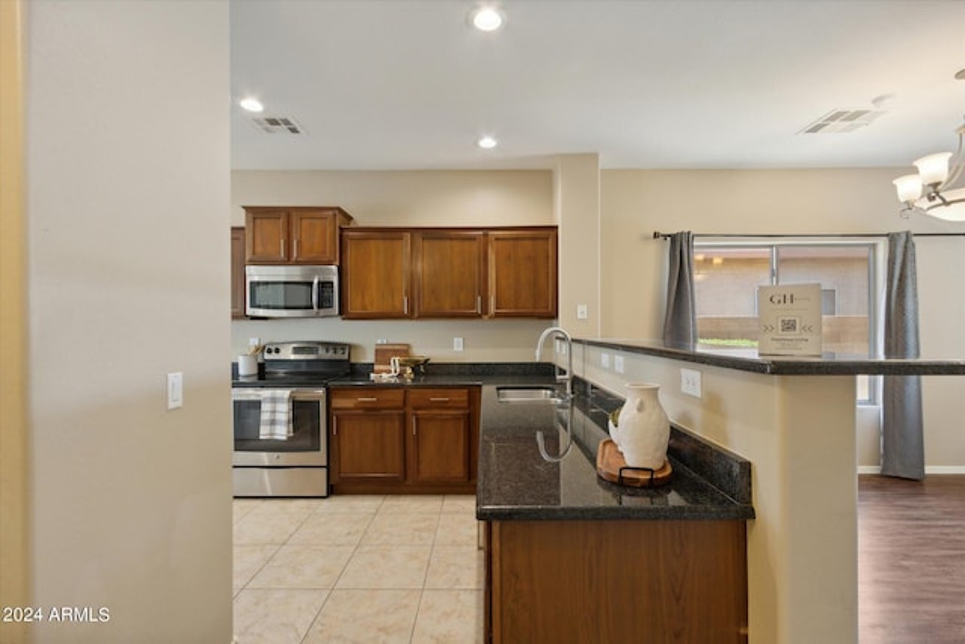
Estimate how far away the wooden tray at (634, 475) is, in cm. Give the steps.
Edge pixels: (596, 451), (670, 478)
True size ≈ 23.9 cm
Apparent size = √((670 − 596)² + (478 − 451)²) = 79 px
Focal length ≈ 420 px
Distance from the camera = focal length × true size / apparent size = 420 × 23.9 / 79 = 127.1 cm
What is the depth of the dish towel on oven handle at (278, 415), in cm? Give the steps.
Edge pixels: (276, 389), (276, 440)
True size ≈ 39.6 cm
Apparent size = 440 − 389 = 51 px
Distance from the camera = focal length × true size / apparent size = 420 × 39.6 / 51 = 326.1 cm
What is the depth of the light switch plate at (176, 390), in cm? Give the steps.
Edge pixels: (175, 372), (174, 409)
True size ≈ 12.0 cm
Apparent size = √((175 − 174)² + (409 − 372)²) = 37 px
Distance from the camera = focal length × true size / apparent size = 420 × 12.0 / 37 = 136.2 cm
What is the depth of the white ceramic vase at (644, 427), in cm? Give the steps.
Edge pixels: (640, 383), (640, 468)
True size ≈ 25.7 cm
Apparent size = 468 − 383 = 85 px
Distance from the camera = focal length × true size / apparent size = 420 × 25.7 / 85 = 127.0 cm
